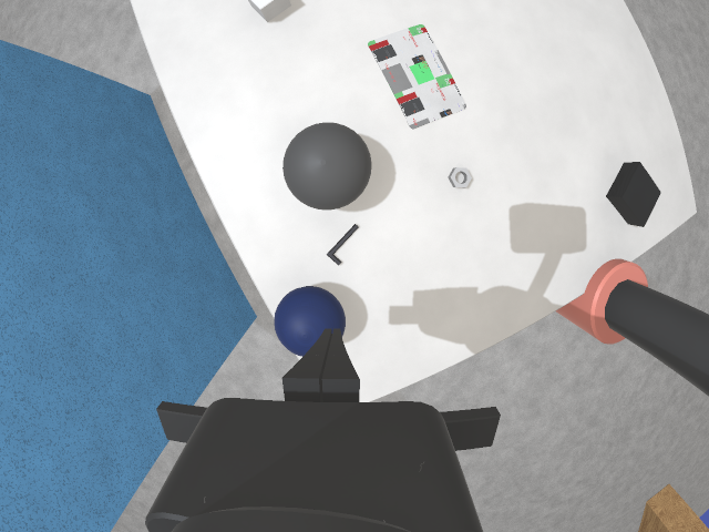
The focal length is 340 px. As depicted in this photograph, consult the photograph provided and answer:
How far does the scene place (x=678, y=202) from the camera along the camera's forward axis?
0.884 feet

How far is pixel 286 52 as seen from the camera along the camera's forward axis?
246 millimetres

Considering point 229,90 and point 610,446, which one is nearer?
point 229,90

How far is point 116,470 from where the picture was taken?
1.013 feet

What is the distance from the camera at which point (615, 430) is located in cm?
111.9

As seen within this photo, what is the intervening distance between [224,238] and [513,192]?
83.7 centimetres

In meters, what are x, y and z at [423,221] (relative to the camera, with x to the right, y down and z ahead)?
(0.057, -0.037, 0.277)

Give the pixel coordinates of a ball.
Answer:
(307,317)

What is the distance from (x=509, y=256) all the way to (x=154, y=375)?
1.769 feet

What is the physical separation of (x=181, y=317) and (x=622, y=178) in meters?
0.740

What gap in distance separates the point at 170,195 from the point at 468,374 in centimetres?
102.5

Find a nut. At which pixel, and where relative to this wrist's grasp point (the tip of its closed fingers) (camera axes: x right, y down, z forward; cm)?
(465,175), offset (10.2, -11.3, 9.1)

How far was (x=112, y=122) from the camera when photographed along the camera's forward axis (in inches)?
23.79

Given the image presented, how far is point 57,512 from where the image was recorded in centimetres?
19.4

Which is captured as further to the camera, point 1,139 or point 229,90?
point 1,139

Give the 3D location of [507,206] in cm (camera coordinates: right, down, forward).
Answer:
(13.4, -5.2, 27.4)

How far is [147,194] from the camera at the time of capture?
2.206 feet

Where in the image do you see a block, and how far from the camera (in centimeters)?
(634, 193), 24.5 centimeters

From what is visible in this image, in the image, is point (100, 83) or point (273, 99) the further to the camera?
point (100, 83)

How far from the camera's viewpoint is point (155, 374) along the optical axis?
48.0 cm

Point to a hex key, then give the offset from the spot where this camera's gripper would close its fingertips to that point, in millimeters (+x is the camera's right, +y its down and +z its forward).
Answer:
(340, 244), offset (0, -57, 106)

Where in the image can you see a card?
[417,75]
